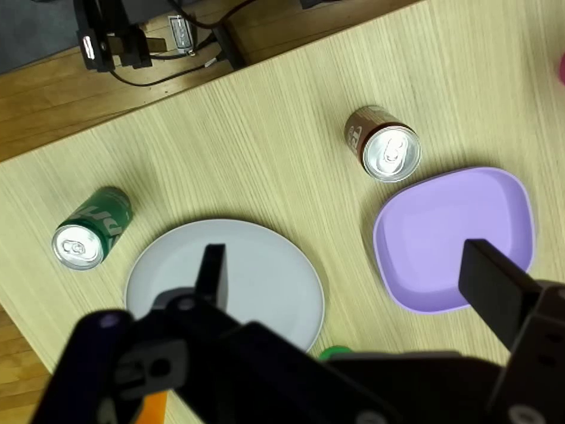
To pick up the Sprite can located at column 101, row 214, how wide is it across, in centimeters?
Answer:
about 5.8 centimeters
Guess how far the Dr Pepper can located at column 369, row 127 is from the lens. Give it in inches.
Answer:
about 16.7 inches
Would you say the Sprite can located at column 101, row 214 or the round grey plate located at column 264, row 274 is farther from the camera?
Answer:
the round grey plate
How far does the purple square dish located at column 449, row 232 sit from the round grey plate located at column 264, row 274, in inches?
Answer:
about 9.4 inches
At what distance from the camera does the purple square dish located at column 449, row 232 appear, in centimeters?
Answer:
about 54.6 centimeters
